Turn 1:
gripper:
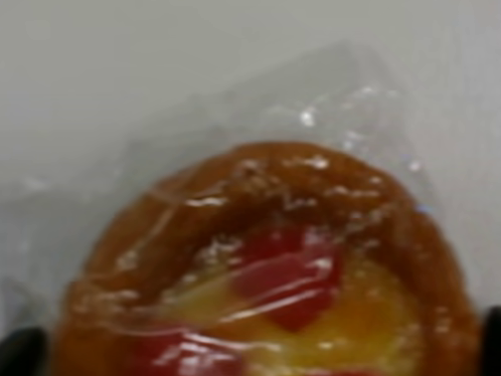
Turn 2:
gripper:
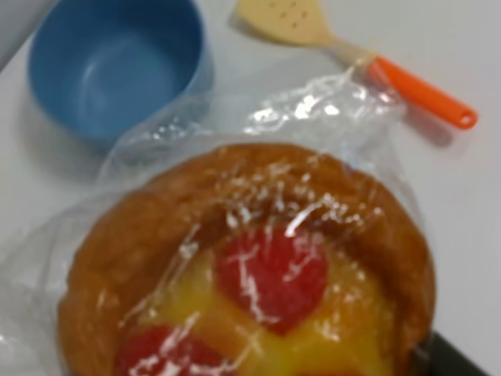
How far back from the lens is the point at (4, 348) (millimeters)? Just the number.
353
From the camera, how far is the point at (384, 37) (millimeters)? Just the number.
396
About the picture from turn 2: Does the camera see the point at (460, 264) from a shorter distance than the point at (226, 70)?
yes
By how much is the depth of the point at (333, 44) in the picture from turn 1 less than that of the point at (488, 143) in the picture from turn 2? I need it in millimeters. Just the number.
242
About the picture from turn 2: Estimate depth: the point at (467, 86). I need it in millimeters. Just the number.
373
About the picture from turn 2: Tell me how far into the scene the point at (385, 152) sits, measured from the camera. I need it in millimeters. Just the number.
360
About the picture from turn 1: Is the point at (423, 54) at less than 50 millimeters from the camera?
no
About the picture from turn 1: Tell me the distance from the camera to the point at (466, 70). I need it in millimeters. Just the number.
110
